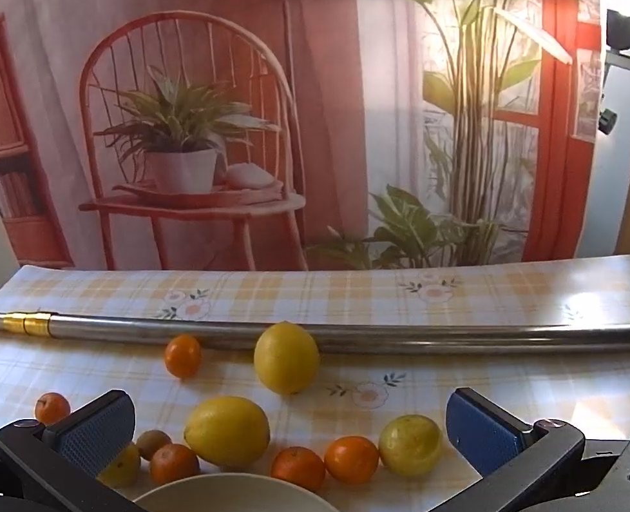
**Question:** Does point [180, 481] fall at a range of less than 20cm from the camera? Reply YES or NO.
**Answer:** NO

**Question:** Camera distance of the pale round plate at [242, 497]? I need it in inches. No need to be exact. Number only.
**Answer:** 12

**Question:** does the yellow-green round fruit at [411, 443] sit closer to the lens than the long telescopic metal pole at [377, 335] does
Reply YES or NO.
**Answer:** YES

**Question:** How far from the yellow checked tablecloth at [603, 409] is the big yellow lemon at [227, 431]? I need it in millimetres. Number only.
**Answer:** 314

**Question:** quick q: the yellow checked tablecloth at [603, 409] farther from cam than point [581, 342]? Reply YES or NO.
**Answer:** NO

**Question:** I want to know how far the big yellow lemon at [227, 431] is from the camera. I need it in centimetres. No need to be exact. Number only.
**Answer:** 32

